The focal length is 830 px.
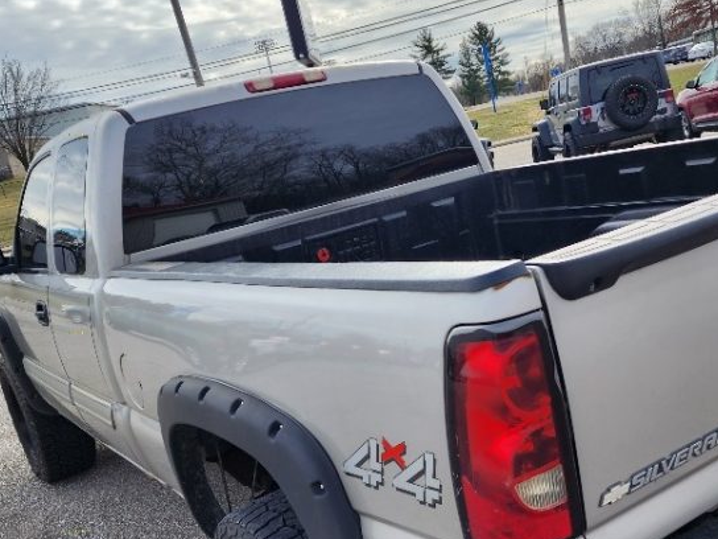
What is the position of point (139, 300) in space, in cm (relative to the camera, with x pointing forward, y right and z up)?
(283, -72, -11)

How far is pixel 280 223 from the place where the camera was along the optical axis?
3.44 metres

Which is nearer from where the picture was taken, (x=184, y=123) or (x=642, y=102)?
(x=184, y=123)

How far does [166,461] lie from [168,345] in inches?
20.1

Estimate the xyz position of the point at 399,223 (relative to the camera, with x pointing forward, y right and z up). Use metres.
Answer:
(3.64, 0.18, 0.20)

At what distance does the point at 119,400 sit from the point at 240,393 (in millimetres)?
1232

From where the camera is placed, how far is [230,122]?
11.2 ft

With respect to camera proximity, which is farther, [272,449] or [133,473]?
[133,473]

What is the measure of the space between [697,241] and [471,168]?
7.79 ft

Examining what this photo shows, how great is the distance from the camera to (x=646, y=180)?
3.32 m

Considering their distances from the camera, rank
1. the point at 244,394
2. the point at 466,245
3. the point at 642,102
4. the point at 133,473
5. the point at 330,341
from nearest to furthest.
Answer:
the point at 330,341
the point at 244,394
the point at 466,245
the point at 133,473
the point at 642,102

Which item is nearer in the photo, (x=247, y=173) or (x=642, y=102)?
(x=247, y=173)

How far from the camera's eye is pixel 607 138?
1465 centimetres

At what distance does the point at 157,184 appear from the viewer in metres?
3.32

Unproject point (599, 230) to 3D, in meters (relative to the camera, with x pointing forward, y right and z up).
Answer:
(3.03, 0.90, 0.15)

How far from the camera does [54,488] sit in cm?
508

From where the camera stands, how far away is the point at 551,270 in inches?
59.6

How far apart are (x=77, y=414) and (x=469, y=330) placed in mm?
2954

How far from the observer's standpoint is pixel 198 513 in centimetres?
293

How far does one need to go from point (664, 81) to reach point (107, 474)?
12346 millimetres

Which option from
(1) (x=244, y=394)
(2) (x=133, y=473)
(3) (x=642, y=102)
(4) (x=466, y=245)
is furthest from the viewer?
(3) (x=642, y=102)

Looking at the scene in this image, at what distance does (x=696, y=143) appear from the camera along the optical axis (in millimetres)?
3125

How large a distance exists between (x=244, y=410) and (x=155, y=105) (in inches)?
64.1
